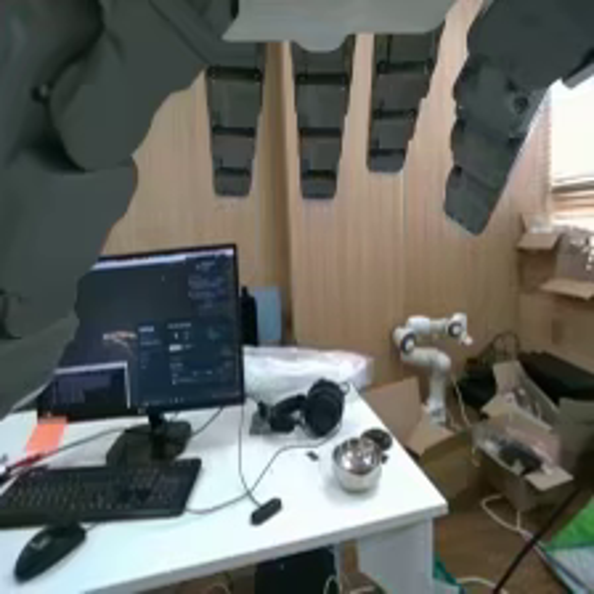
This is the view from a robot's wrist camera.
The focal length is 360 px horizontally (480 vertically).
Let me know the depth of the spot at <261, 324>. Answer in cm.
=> 233.3 centimetres.
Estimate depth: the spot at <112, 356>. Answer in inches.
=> 37.2 inches.
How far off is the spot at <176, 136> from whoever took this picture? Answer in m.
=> I'd say 2.516 metres.
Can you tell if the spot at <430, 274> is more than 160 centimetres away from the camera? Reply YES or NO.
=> YES
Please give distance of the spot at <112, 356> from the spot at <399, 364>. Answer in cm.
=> I get 215.3 centimetres.
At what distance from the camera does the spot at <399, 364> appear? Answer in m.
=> 2.699 metres, roughly.
